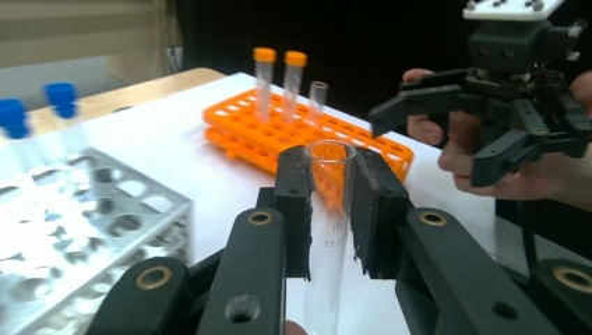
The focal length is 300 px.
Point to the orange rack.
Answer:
(307, 137)

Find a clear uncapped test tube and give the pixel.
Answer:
[326,224]

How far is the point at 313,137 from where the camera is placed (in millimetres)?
362

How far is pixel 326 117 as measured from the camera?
411mm

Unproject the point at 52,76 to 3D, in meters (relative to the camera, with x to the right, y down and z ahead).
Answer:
(-1.504, -0.566, 1.857)

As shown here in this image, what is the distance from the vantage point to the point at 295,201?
78mm

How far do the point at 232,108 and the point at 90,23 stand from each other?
1411 millimetres

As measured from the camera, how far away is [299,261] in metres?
0.082

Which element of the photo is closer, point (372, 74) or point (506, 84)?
point (506, 84)

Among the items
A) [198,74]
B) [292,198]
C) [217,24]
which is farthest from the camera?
[217,24]

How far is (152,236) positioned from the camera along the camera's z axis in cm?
18.3

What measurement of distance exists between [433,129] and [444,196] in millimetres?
166

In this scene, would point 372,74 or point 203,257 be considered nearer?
point 203,257

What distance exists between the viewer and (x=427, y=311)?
68 mm

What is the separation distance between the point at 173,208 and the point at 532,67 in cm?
27.7

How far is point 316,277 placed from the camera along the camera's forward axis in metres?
0.101

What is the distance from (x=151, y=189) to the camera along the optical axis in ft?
0.680

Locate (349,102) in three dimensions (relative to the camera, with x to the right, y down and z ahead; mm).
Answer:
(211, -254, 1183)

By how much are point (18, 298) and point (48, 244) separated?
0.030 metres
